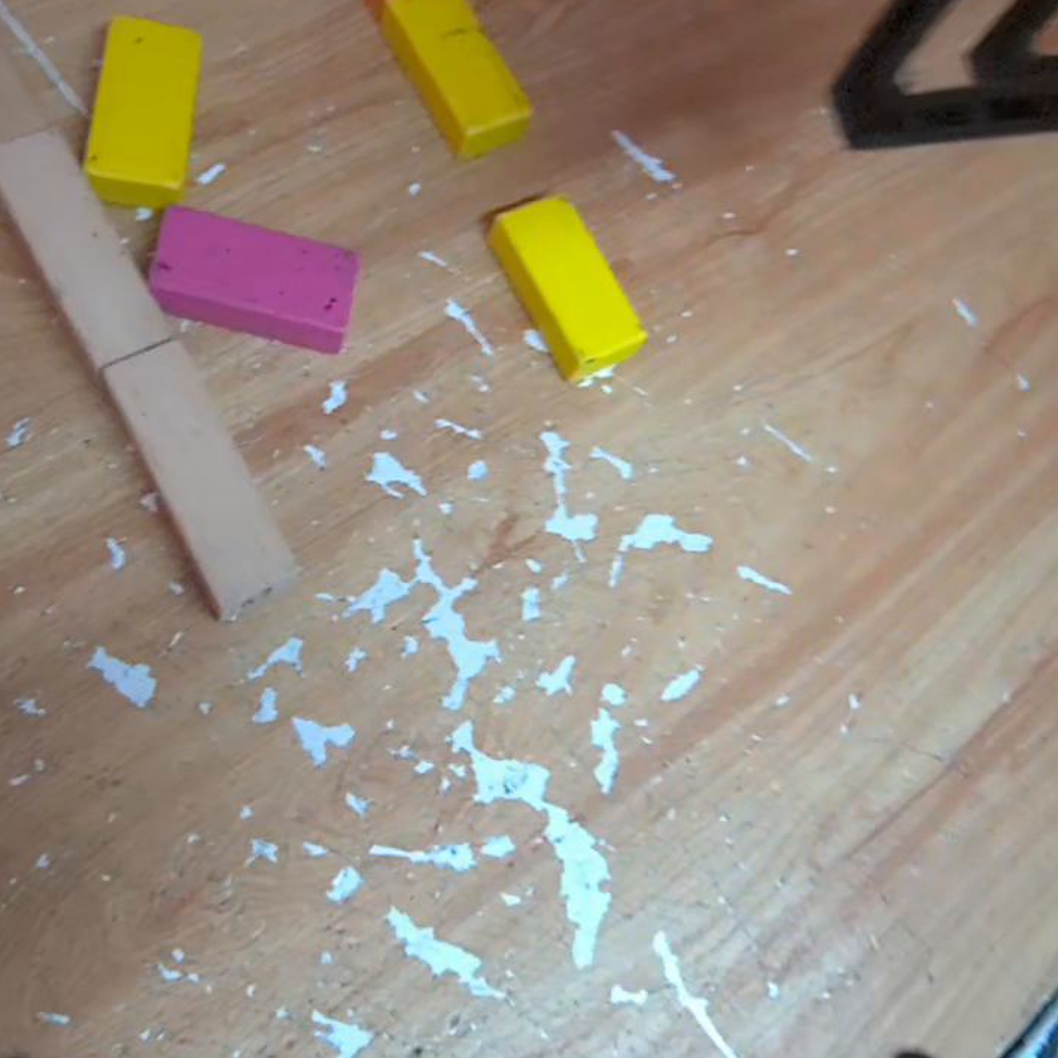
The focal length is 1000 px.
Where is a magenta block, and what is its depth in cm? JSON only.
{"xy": [242, 276], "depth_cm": 30.6}
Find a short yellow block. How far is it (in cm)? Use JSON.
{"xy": [589, 325], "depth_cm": 33.3}
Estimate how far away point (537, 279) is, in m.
0.334
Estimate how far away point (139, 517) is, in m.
0.290
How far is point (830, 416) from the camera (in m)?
0.363
